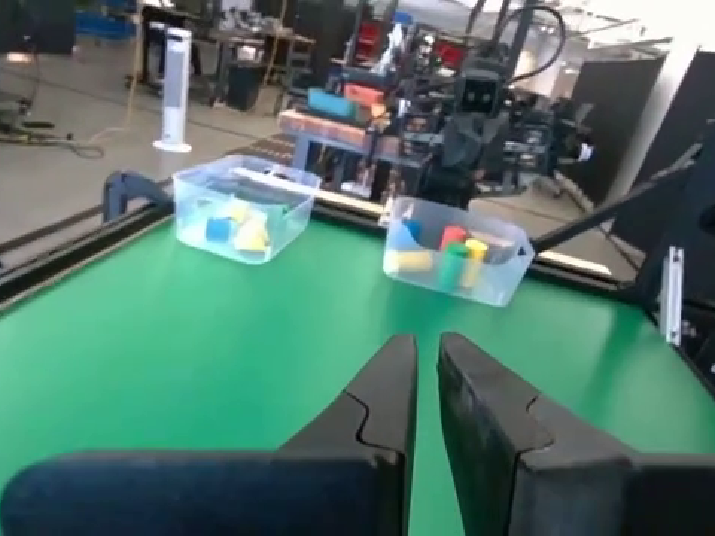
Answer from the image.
point (432, 460) or point (109, 45) nearer to camera Answer: Point (432, 460)
Give me the range from the camera to point (188, 143). Answer in m. Answer: Approximately 4.12 m
Who's closer to the camera, point (42, 110) or point (169, 350)? Answer: Point (169, 350)
Pick the farther one: point (456, 508) or point (647, 122). Answer: Point (647, 122)
Let me check the distance from point (188, 143) to point (109, 45). Answer in m. Answer: Approximately 2.21 m
